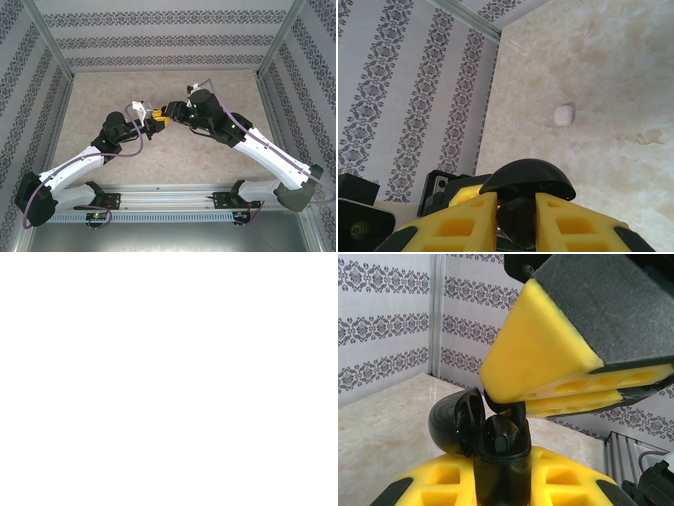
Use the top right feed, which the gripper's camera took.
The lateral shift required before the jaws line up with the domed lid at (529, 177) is 0.5 centimeters right.
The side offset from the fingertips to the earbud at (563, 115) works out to 10.8 centimeters right.
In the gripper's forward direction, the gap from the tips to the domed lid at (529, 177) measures 0.5 centimeters.
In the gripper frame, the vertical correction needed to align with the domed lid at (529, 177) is 1.0 centimeters up.
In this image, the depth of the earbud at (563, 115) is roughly 49.1 centimeters.
